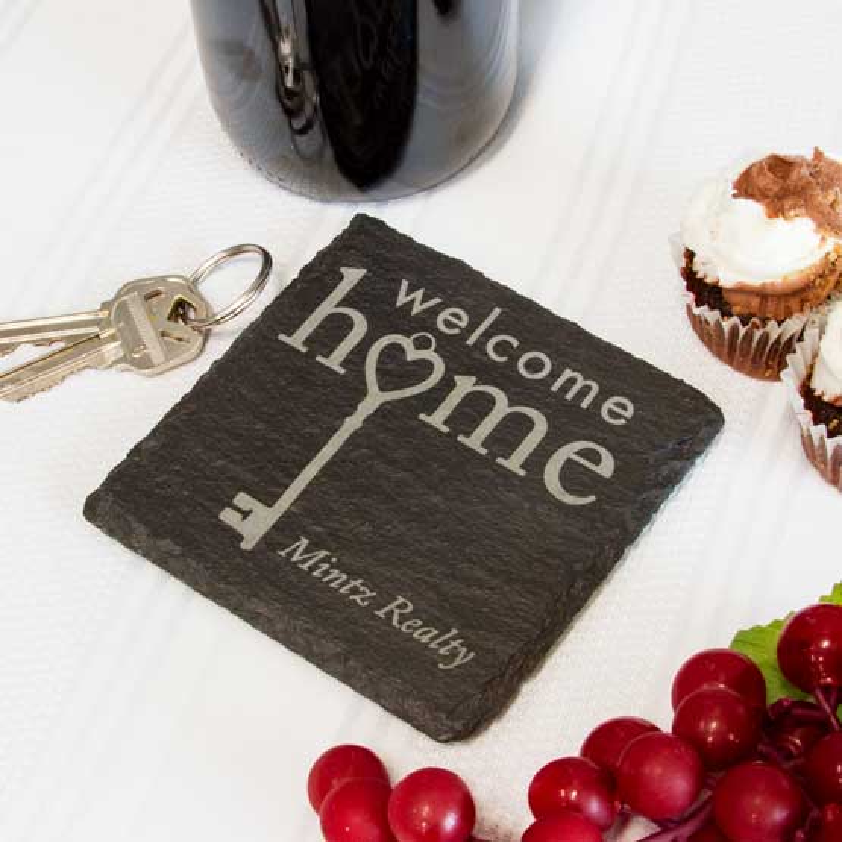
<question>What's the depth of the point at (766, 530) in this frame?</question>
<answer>~51.5 centimetres</answer>
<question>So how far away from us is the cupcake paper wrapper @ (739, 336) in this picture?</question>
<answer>~52.5 centimetres</answer>
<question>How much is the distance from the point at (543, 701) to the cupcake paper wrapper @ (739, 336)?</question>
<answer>~9.7 centimetres</answer>
